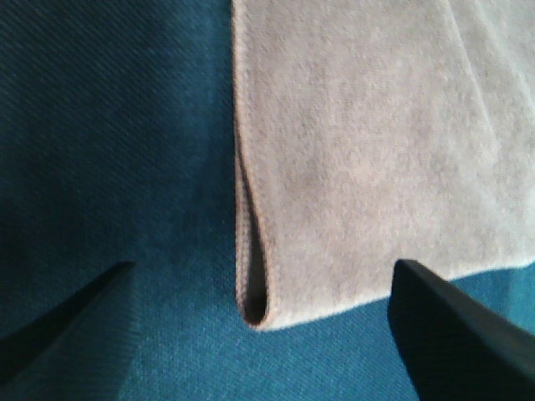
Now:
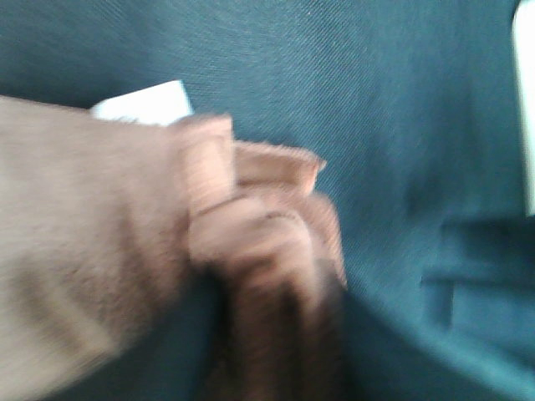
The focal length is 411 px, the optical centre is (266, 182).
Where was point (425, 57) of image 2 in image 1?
out of view
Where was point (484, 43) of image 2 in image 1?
out of view
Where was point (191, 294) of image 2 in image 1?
on the gripper
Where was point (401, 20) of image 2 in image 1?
out of view
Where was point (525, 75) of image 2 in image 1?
out of view
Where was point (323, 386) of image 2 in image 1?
on the gripper
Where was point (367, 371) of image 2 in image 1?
on the gripper
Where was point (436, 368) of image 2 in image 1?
on the gripper
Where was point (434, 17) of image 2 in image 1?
out of view
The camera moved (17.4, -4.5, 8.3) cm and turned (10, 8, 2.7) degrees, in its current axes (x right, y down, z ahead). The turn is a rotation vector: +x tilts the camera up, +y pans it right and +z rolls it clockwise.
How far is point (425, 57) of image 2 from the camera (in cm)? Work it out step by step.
Match in image 1: out of view, so can't triangulate
Depth ≈ 28.8 cm
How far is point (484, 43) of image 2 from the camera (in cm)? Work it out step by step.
Match in image 1: out of view, so can't triangulate
Depth ≈ 33.1 cm
